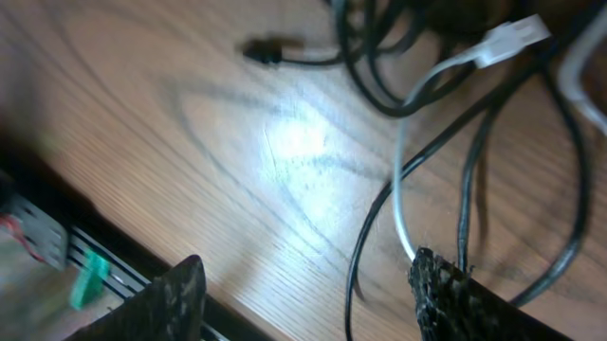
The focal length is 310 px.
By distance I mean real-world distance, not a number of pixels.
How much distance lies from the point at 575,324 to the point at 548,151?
110 millimetres

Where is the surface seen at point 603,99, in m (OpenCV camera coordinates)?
(0.136, -0.031, 0.137)

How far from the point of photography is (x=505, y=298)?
0.188 m

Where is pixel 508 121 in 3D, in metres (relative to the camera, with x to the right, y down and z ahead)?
(0.104, -0.024, 0.153)

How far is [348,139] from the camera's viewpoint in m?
0.186

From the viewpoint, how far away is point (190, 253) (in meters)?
0.276

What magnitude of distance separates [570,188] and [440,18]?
108 mm

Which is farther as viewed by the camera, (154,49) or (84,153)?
(84,153)

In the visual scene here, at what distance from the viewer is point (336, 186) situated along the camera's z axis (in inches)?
7.89

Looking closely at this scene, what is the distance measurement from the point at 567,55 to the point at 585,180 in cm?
6.2

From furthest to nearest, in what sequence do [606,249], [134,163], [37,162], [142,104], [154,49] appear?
[37,162] → [134,163] → [142,104] → [154,49] → [606,249]

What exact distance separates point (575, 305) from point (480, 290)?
16.6 centimetres

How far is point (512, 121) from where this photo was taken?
0.152 meters

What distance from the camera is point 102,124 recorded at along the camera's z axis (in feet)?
0.841

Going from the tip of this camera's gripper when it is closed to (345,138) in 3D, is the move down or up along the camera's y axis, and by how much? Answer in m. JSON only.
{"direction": "up", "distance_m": 0.053}

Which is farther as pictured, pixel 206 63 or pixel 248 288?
pixel 248 288

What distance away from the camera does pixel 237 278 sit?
0.874 ft

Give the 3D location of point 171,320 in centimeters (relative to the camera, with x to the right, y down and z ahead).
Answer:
(-3.2, 3.7, 7.4)

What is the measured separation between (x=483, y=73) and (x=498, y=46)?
0.043 feet

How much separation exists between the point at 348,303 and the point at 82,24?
0.942 ft

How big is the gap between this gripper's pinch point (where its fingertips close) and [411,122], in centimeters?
11.4

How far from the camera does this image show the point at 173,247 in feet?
0.924

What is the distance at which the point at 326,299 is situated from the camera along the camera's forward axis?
0.785 feet

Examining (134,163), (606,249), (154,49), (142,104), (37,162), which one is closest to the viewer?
(606,249)

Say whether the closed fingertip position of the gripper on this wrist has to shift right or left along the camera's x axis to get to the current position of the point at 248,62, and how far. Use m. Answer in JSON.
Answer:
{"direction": "left", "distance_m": 0.032}

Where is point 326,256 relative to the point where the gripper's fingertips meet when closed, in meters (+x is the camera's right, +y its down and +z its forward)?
(0.019, 0.029, 0.129)

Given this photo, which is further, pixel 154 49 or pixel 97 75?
pixel 97 75
